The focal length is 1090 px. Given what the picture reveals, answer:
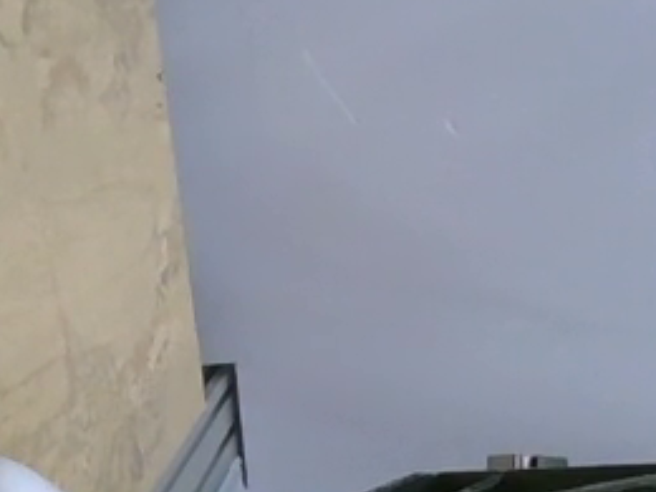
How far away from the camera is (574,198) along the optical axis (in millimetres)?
758

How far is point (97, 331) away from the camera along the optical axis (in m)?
0.550

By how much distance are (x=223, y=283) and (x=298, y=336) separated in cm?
6.7

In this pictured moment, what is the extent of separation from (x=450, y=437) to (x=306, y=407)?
0.344 feet

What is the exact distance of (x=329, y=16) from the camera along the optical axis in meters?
0.740

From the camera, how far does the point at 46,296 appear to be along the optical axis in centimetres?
48.9

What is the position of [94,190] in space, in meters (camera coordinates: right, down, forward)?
(-0.123, -0.029, 0.565)

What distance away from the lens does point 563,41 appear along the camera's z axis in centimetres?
73.6

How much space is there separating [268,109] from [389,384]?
0.702 ft

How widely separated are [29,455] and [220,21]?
378 mm

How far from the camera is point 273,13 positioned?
2.435 ft

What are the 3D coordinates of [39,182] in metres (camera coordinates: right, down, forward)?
(-0.133, -0.030, 0.490)

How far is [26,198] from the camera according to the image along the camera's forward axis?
0.475 m

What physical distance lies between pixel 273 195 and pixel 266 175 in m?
0.015

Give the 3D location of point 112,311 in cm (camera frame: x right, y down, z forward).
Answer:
(-11.7, 3.5, 57.6)

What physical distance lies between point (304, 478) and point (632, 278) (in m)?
0.269

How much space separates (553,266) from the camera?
77.0 cm

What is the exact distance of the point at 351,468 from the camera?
81.9 cm
